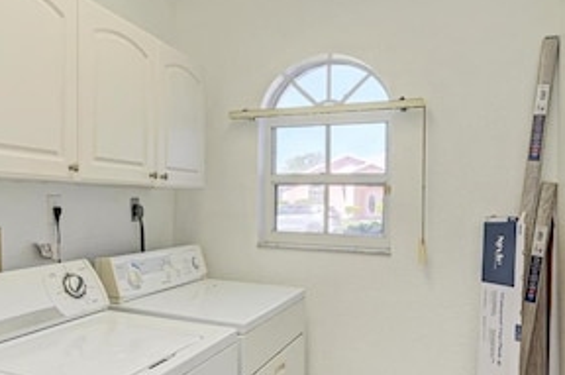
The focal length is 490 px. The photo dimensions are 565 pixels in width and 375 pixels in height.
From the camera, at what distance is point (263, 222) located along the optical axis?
2700 mm

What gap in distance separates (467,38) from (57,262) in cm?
207

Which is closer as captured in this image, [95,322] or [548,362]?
[95,322]

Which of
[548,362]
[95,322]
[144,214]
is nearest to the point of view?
[95,322]

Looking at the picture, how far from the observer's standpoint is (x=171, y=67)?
2282 mm

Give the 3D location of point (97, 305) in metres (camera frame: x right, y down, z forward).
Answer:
(-0.73, 0.46, 1.79)

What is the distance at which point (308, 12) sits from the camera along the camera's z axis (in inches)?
103

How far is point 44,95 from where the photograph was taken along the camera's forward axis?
147cm

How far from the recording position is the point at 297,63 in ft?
8.65

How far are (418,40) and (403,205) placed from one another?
0.79m

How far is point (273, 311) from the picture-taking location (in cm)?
198

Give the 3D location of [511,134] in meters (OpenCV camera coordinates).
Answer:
(0.97, -0.23, 2.33)

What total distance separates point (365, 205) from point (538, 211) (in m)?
0.74

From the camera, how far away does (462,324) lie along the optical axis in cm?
236

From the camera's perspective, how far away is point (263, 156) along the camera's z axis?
8.98 ft

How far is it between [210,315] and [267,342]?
281mm

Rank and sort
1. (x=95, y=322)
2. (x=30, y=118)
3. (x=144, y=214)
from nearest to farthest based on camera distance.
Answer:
1. (x=30, y=118)
2. (x=95, y=322)
3. (x=144, y=214)

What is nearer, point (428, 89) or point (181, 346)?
point (181, 346)

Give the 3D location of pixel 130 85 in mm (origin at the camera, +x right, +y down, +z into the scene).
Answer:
(-645, -422, 1946)

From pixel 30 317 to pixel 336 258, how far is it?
151 centimetres

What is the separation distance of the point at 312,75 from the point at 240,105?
421 millimetres

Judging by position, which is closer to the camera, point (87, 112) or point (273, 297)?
point (87, 112)

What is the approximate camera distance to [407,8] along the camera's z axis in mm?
2481
